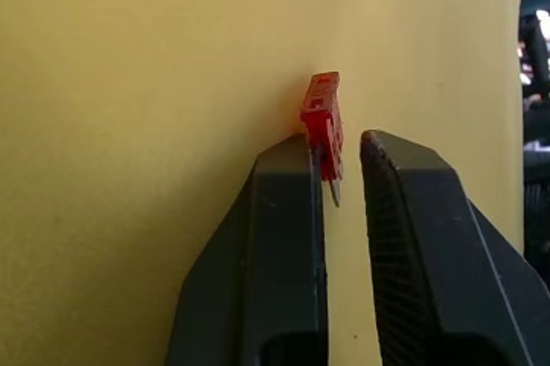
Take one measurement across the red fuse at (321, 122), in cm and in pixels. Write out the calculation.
Real size ≈ 2.1 cm
Edges: (318, 74), (325, 181)
Size in pixels = √((325 - 318)² + (181 - 74)²) = 107 px
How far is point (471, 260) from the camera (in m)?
0.06
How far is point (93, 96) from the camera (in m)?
0.07
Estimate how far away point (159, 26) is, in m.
0.08
